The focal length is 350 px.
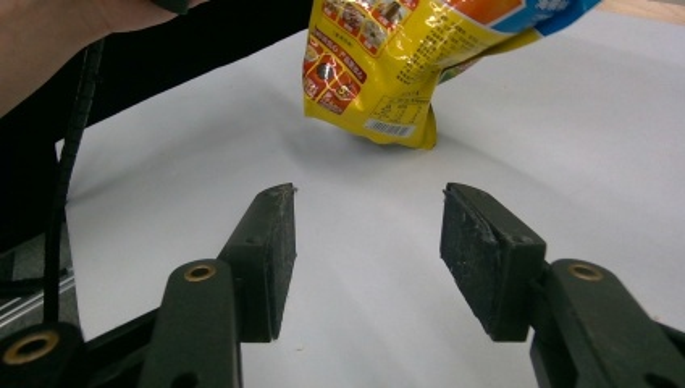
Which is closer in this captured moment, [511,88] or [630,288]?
[630,288]

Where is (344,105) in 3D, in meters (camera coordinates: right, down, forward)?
(0.002, -0.054, 0.217)

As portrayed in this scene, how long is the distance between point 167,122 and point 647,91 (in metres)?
0.398

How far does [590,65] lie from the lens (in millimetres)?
288

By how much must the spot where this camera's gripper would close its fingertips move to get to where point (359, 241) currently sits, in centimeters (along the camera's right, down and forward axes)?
(0.2, 2.2, 9.8)

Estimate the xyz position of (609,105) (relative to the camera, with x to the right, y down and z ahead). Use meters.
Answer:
(0.193, -0.063, 0.251)

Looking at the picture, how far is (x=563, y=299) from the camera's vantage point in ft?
0.201

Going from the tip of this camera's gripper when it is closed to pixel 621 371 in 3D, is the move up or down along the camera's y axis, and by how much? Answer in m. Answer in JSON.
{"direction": "down", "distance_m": 0.017}

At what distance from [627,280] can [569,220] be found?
0.039m

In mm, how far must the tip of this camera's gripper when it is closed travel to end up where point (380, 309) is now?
86

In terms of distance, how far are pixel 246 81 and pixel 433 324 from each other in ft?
0.980

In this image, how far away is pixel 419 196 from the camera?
225mm

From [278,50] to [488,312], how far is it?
386mm

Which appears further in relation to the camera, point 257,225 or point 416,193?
point 416,193

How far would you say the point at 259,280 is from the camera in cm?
7.2

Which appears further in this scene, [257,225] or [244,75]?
[244,75]

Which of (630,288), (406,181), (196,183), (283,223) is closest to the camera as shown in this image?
(283,223)

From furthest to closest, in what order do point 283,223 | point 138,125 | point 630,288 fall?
point 138,125 > point 630,288 > point 283,223

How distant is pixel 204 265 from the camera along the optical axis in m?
0.070

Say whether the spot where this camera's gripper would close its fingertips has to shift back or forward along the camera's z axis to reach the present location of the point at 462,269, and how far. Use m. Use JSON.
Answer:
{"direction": "back", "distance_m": 0.021}

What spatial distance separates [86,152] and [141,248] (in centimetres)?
15.4

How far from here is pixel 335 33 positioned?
0.210 meters

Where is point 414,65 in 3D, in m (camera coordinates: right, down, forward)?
(0.040, -0.070, 0.192)

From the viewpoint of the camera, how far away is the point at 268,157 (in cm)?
27.7

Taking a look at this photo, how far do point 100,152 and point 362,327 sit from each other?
0.961 feet

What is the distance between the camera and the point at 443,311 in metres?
0.174

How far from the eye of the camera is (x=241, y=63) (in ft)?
1.276
